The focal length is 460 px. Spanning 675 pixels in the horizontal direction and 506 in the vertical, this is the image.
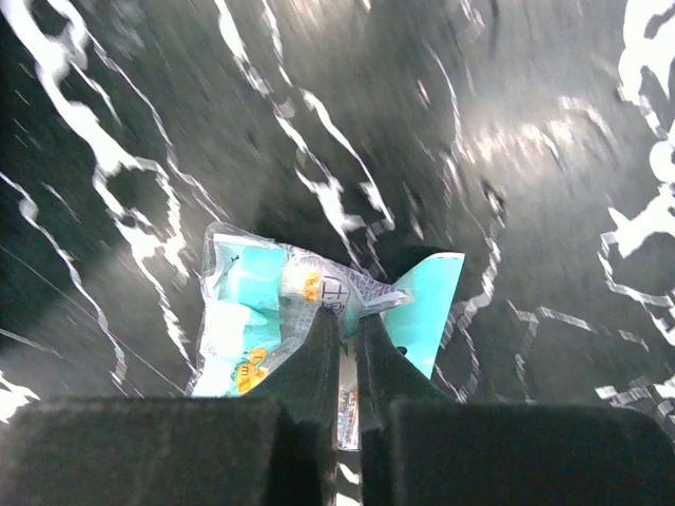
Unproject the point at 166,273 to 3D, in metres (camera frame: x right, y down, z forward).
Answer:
(-0.057, 0.007, 0.155)

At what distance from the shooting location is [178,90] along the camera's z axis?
0.126 metres

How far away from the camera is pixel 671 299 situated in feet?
0.448

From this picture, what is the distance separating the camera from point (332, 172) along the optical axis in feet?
0.432

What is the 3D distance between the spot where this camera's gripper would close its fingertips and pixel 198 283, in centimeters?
5.2

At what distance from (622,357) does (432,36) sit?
120 millimetres

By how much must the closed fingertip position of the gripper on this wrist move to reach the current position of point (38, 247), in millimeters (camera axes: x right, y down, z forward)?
(-105, -23, 8)

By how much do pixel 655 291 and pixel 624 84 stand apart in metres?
0.065

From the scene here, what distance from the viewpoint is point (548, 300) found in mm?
142

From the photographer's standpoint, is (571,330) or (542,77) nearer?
(542,77)

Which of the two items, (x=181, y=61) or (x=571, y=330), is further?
(x=571, y=330)

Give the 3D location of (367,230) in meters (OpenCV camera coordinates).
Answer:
(0.009, -0.007, 0.139)

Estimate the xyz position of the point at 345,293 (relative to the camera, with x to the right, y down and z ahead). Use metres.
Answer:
(0.003, 0.012, 0.133)

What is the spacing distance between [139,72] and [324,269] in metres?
0.074

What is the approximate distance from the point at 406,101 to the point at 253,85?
4.1 cm

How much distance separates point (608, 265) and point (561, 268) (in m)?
0.014

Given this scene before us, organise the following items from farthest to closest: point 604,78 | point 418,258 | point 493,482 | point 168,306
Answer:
1. point 168,306
2. point 418,258
3. point 604,78
4. point 493,482

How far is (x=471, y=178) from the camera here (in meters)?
0.127

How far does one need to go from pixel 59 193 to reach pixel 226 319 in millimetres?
67

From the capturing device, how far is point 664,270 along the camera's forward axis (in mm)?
132

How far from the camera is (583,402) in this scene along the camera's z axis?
15.9 centimetres

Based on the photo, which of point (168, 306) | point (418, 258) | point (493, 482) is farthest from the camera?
point (168, 306)

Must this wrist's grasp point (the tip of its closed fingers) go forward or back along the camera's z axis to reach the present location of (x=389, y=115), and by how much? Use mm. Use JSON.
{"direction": "back", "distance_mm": 27}

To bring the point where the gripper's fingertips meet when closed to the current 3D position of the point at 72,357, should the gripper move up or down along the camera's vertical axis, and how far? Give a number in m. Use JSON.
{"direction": "down", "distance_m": 0.020}

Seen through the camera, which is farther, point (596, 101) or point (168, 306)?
point (168, 306)

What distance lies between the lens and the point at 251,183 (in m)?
0.136

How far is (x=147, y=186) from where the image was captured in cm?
14.1
